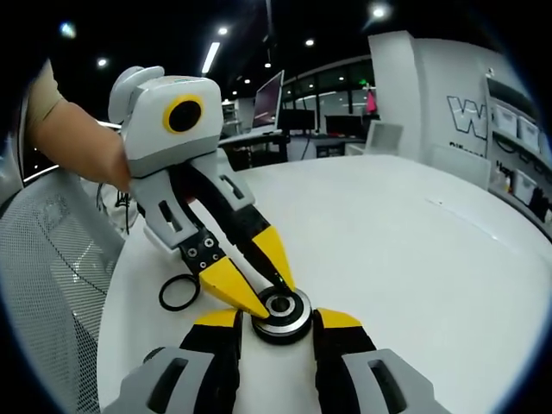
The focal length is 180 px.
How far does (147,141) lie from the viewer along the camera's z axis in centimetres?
7.1

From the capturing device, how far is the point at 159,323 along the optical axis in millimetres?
113

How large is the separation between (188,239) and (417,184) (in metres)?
0.552

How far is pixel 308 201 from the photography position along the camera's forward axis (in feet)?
1.025

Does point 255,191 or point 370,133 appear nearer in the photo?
point 255,191

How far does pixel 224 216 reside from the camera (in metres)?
0.125

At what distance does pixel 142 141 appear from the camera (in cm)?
6.9

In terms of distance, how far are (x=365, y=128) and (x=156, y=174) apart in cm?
256.8

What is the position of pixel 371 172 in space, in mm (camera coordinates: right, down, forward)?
(282, -144, 492)

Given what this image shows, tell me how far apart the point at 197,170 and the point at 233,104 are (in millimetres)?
5280

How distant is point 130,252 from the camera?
20.1 centimetres

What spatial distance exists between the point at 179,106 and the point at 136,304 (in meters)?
0.176

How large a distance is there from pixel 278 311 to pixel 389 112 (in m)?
2.554

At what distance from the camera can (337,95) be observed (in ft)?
9.946

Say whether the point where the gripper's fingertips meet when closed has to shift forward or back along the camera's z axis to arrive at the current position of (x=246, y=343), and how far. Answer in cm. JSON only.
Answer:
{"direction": "back", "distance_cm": 2.0}

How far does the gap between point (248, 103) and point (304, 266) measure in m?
5.384

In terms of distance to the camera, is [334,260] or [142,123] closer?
[142,123]

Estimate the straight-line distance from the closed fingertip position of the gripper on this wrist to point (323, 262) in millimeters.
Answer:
68

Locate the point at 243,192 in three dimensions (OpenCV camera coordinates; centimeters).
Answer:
(-2.6, -2.0, 13.2)

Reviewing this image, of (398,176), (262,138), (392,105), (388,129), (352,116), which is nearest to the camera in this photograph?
(398,176)

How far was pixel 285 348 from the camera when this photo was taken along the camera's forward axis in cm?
10.2

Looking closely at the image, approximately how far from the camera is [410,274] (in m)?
0.145

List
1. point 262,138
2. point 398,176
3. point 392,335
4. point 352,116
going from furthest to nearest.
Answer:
point 352,116 → point 262,138 → point 398,176 → point 392,335

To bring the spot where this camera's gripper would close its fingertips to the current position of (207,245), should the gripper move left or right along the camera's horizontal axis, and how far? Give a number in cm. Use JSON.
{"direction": "left", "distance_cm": 4.6}

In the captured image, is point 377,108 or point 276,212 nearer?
point 276,212

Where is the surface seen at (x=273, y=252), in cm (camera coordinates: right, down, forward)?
(-0.3, 2.2, 12.2)

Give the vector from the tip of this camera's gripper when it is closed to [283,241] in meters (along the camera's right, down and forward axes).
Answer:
(0.002, -0.035, 0.086)
